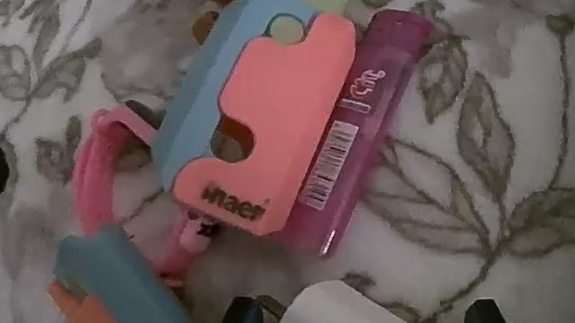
Is a gripper opening of 3 cm too small to fit around the purple tube at (x=395, y=38)?
1: No 2: Yes
1

hey, quick one: which side does the purple tube at (x=395, y=38) need to scoot toward to be centred horizontally in the picture?
1: left 2: right
1

